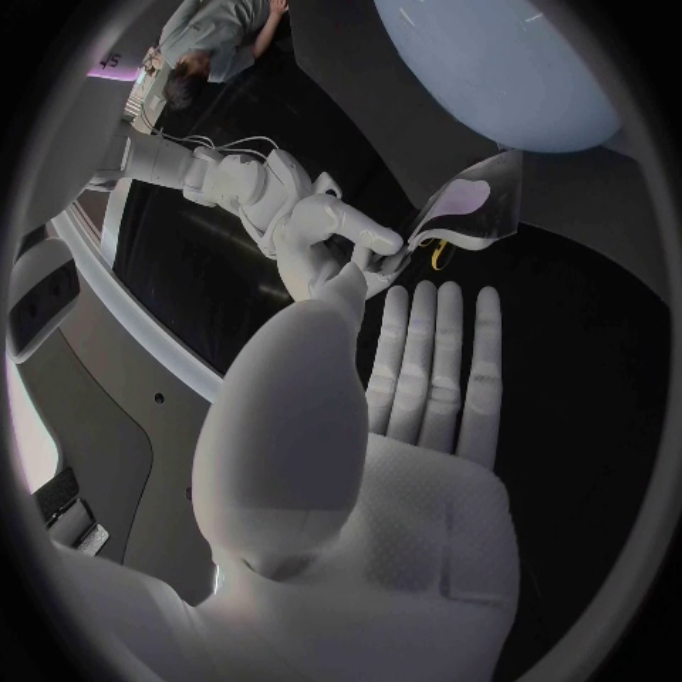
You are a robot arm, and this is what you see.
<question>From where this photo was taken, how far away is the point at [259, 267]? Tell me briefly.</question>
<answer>From the viewpoint of this photo, the point at [259, 267] is 1.127 metres away.</answer>
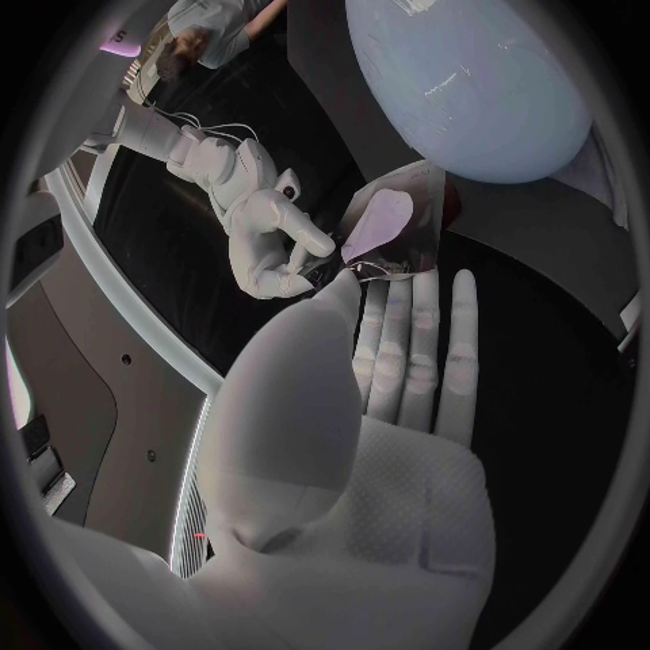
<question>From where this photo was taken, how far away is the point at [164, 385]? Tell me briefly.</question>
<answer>From the viewpoint of this photo, the point at [164, 385] is 1.025 metres away.</answer>
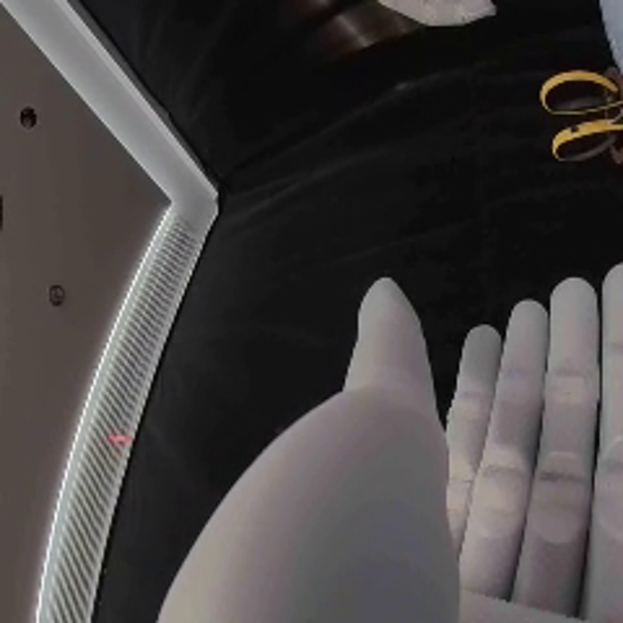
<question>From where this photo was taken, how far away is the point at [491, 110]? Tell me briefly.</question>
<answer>From the viewpoint of this photo, the point at [491, 110] is 0.998 metres away.</answer>
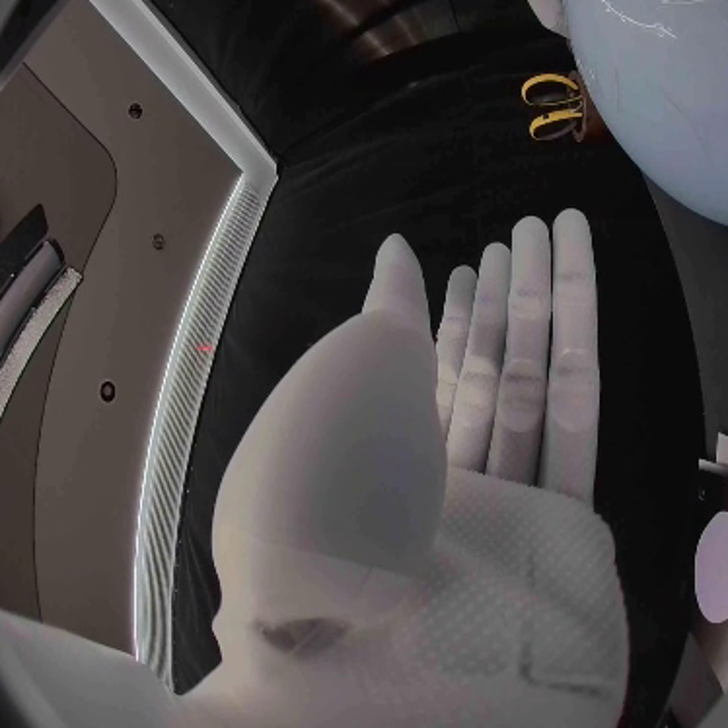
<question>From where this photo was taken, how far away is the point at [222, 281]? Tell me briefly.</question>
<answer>From the viewpoint of this photo, the point at [222, 281] is 1.328 metres away.</answer>
